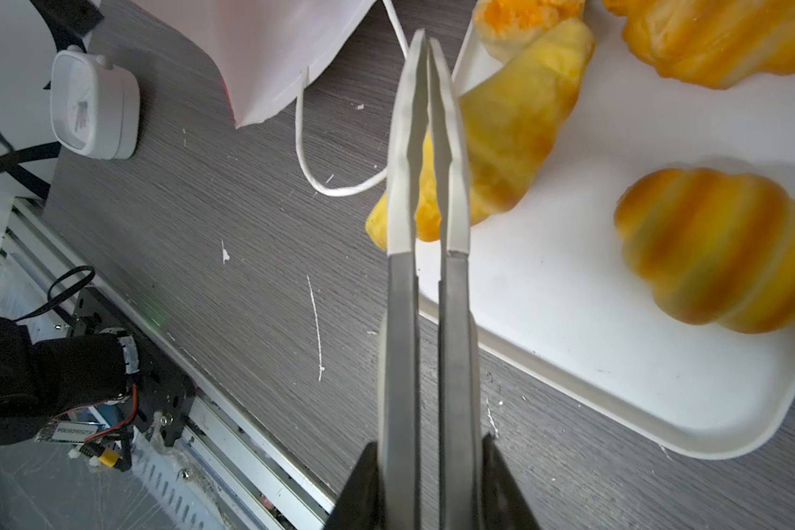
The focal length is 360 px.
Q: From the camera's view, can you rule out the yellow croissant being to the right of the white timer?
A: No.
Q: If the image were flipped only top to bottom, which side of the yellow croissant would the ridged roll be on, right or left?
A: Right.
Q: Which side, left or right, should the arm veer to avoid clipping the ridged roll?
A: Left.
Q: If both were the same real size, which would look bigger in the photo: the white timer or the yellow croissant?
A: The yellow croissant.
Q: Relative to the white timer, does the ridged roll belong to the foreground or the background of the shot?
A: The foreground.
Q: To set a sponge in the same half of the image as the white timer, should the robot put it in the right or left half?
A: Left.
